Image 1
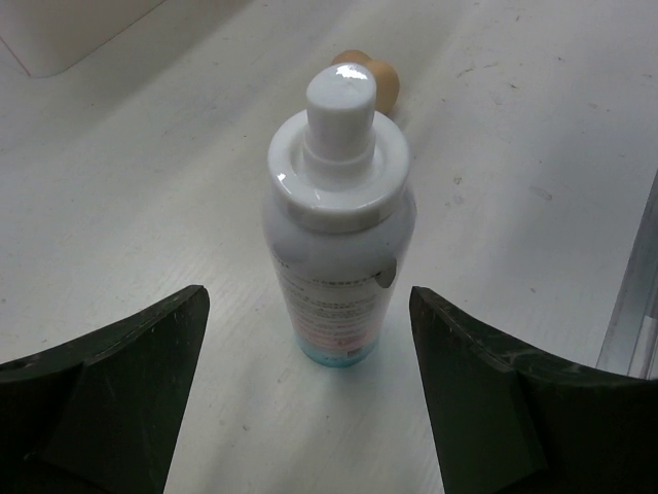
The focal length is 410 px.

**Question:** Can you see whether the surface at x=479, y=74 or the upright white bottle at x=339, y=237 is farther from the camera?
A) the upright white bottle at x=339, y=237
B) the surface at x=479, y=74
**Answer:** B)

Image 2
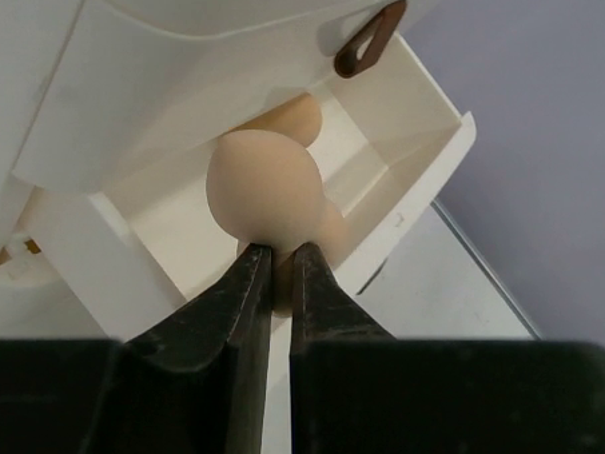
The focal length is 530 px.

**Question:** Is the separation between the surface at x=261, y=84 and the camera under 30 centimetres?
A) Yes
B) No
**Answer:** A)

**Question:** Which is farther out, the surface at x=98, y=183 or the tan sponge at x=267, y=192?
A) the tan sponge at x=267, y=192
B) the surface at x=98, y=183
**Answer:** B)

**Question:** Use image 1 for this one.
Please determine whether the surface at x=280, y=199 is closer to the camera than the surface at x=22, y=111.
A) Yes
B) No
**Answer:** A)

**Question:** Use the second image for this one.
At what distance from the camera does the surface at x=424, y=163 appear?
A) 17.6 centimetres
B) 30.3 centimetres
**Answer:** B)

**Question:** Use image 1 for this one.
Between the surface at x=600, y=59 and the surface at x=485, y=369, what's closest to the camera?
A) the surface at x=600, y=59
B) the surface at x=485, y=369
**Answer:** B)

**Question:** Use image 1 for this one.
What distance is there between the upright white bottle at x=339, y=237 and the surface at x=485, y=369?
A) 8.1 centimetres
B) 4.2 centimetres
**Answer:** B)

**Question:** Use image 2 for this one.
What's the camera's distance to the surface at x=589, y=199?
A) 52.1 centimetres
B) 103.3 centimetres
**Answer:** A)

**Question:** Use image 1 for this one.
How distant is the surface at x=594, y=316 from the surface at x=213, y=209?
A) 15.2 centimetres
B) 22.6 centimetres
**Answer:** B)

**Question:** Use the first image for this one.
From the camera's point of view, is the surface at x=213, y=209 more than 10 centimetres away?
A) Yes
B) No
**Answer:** A)

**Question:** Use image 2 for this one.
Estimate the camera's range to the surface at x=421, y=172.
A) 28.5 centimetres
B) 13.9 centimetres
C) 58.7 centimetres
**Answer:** A)

